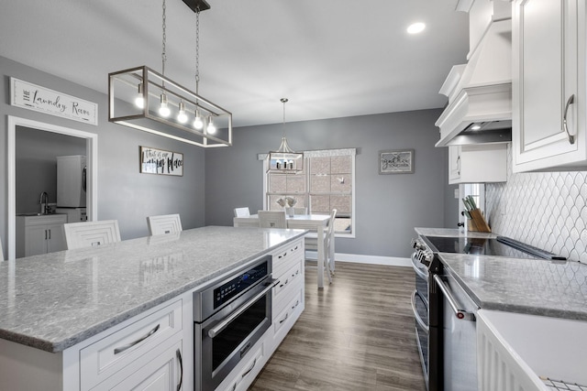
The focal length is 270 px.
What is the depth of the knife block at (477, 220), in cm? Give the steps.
Opposite edges: (478, 208), (478, 232)
True size ~ 21.5 cm
Size in pixels = 232 - 208 = 24 px
Distance = focal length * true size / size in pixels = 270 * 21.5 / 24 = 241.9 cm
